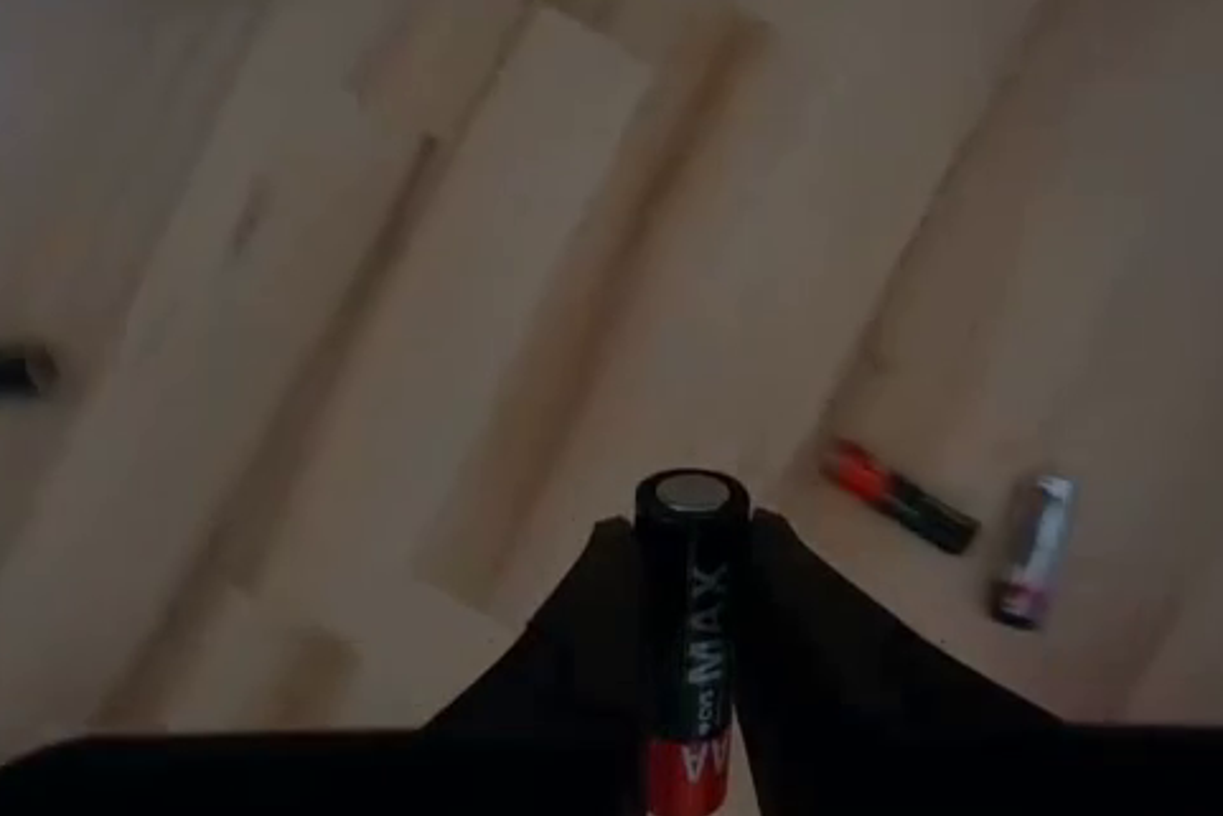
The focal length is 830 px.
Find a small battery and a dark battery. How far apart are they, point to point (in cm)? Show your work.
Small battery: at (1048, 502), depth ~ 25.3 cm
Dark battery: at (692, 522), depth ~ 9.3 cm
Offset in the image plane ~ 12.5 cm
Depth offset = 25.3 - 9.3 = 16.0 cm
Straight-line distance = sqrt(offset in the image plane**2 + depth offset**2) = sqrt(12.5**2 + 16.0**2) = 20.3 cm
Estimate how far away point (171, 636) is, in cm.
25.4
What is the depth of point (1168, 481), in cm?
25.8
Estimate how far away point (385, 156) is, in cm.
24.3
